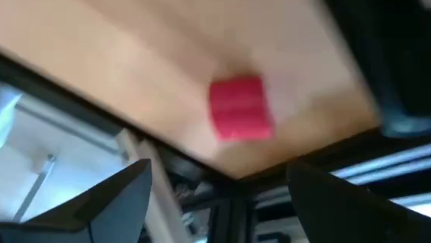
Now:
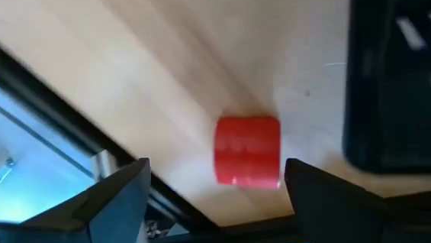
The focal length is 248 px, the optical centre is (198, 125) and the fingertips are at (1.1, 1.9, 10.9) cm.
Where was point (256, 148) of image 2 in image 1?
[245, 104]
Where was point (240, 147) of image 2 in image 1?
[232, 106]
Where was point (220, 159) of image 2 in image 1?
[219, 118]
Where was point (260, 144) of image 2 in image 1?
[247, 100]
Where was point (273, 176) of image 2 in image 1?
[266, 125]
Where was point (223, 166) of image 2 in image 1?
[223, 124]
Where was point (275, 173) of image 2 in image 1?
[266, 122]
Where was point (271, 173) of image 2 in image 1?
[263, 122]
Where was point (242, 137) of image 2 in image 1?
[232, 97]
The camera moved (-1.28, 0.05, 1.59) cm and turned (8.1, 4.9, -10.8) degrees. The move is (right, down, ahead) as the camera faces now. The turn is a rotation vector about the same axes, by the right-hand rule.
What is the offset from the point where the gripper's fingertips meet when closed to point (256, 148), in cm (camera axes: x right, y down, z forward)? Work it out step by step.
Same point in image 1: (245, 104)
Lens distortion: small
Corrected for the turn = (245, 104) rotated by (-8.1, -4.9, 10.8) degrees = (223, 146)
Shift in x = 223 - 256 = -33 px
Pixels from centre = 223 - 198 = 25 px
Depth = (focal length · move right - pixels from centre · move ahead) / shift = (248 · (-1.28) - 25 · 1.59) / (-33) = (-317.44 - 39.75) / (-33) = -357.19 / (-33) = 10.8 cm
Right of the camera = (x - centre x) · depth / focal length = (256 - 198) · 10.8 / 248 = 2.5 cm
Down from the camera = (y - centre y) · depth / focal length = (148 - 125) · 10.8 / 248 = 1.0 cm
From the fingertips = (right, down, depth) - fingertips = (2.5, 1.0, 10.8) - (1.1, 1.9, 10.9) = (1.4, -0.9, -0.1) cm
If I closed now, would that point be between the fingertips? yes
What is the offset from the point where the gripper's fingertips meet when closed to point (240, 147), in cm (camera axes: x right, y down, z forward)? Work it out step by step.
Same point in image 1: (232, 106)
Lens distortion: small
Corrected for the turn = (232, 106) rotated by (-8.1, -4.9, 10.8) degrees = (210, 146)
Shift in x = 210 - 240 = -30 px
Pixels from centre = 210 - 198 = 12 px
Depth = (focal length · move right - pixels from centre · move ahead) / shift = (248 · (-1.28) - 12 · 1.59) / (-30) = (-317.44 - 19.08) / (-30) = -336.52 / (-30) = 11.2 cm
Right of the camera = (x - centre x) · depth / focal length = (240 - 198) · 11.2 / 248 = 1.9 cm
Down from the camera = (y - centre y) · depth / focal length = (147 - 125) · 11.2 / 248 = 1.0 cm
From the fingertips = (right, down, depth) - fingertips = (1.9, 1.0, 11.2) - (1.1, 1.9, 10.9) = (0.8, -0.9, 0.3) cm
If I closed now, would that point be between the fingertips? maybe
